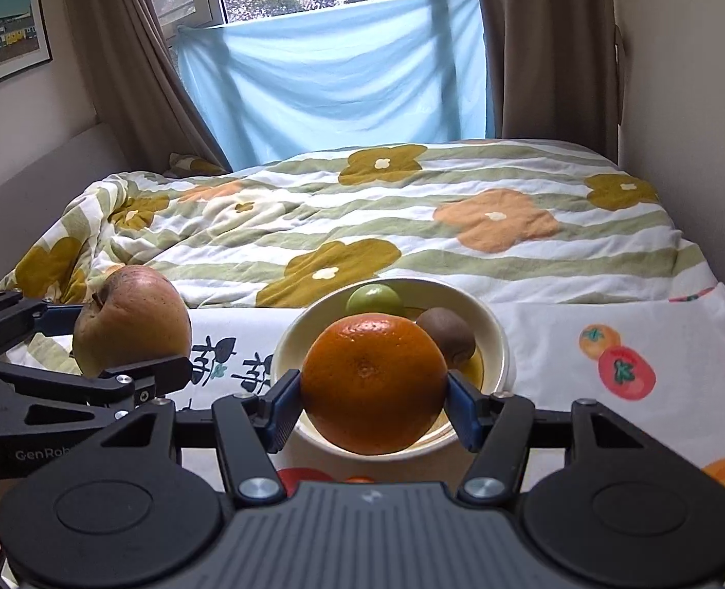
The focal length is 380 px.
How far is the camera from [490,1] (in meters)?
1.018

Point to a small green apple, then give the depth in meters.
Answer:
(374, 299), 0.343 meters

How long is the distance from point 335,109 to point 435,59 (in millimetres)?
469

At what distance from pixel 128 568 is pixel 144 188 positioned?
1.606 m

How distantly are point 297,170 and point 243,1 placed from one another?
0.870 meters

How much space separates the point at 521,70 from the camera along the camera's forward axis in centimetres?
112.4

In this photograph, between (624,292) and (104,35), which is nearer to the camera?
(624,292)

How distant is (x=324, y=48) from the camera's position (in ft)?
4.326

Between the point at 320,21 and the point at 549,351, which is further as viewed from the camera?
the point at 320,21

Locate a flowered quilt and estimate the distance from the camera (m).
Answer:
[366,217], 0.942 m

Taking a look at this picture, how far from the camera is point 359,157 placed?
4.038 feet

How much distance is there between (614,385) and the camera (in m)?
0.279

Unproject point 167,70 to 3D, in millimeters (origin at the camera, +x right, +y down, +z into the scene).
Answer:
(-852, -967, 1294)

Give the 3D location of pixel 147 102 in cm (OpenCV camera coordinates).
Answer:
(-98.8, -87.1, 138.9)

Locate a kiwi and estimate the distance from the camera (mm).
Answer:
[448, 333], 313 mm

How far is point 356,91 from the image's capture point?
4.669ft

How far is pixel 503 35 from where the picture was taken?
1101 mm

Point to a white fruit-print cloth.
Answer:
(674, 407)

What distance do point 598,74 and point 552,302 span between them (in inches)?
42.47

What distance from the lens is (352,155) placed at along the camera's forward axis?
1258mm

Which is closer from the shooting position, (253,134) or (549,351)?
(549,351)
